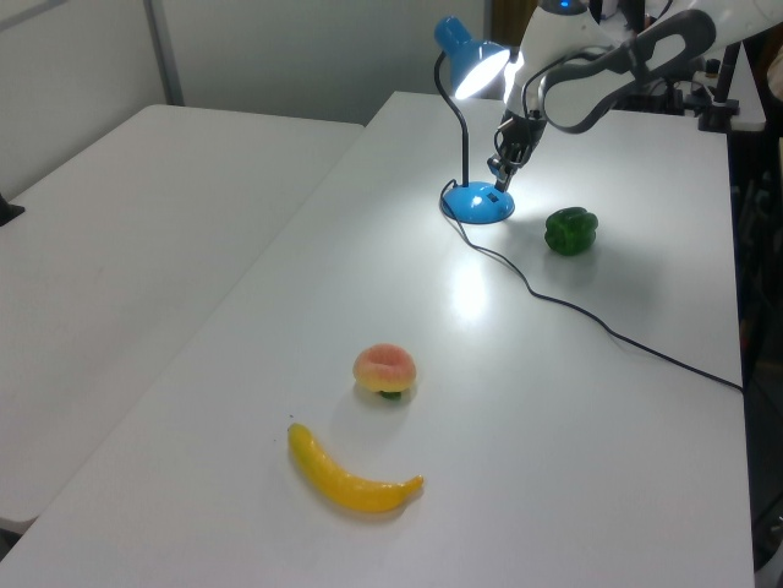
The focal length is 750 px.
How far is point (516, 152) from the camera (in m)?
1.282
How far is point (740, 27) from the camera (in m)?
0.938
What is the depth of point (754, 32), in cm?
95.0
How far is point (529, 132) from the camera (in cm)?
123.6
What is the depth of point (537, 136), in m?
1.250
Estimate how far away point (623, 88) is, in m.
1.014
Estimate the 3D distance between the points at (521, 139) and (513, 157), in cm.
5.4
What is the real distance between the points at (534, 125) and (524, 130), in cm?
1.8
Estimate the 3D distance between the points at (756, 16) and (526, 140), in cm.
40.4
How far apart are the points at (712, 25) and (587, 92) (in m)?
0.174
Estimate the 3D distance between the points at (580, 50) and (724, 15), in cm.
22.5
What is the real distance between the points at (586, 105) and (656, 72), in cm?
10.1
